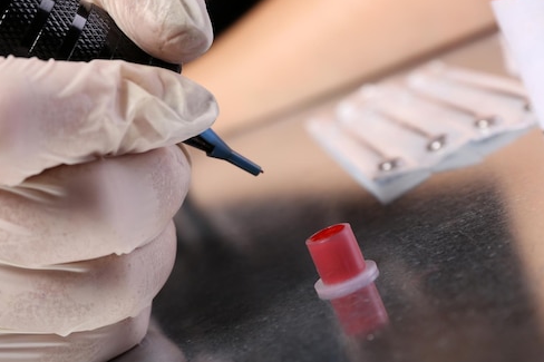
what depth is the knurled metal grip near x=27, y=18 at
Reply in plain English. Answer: That's 23.4 cm.
